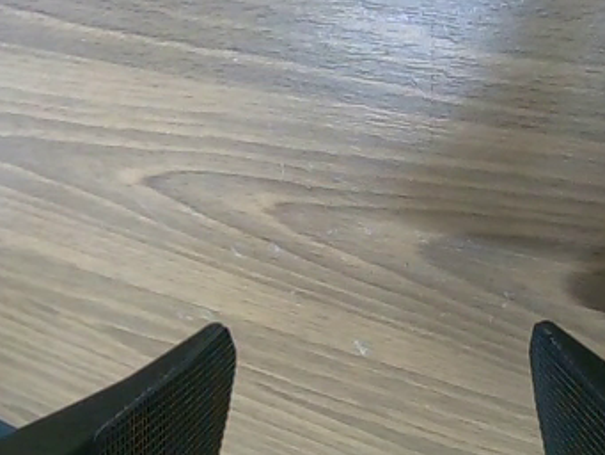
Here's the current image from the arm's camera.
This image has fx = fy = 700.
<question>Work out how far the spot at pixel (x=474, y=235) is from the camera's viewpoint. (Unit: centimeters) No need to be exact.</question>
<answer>Somewhere near 16 centimeters.</answer>
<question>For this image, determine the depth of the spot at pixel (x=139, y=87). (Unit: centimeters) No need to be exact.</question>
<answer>The camera is 20 centimeters from the spot at pixel (x=139, y=87).</answer>
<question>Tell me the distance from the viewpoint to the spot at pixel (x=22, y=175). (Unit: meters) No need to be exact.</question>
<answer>Maybe 0.25 meters.</answer>
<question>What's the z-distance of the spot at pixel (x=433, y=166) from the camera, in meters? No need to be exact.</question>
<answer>About 0.15 meters.</answer>
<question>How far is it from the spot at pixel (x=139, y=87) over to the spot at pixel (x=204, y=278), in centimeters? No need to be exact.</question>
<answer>About 6 centimeters.</answer>
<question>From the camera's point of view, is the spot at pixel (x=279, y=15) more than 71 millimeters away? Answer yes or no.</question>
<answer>Yes.</answer>
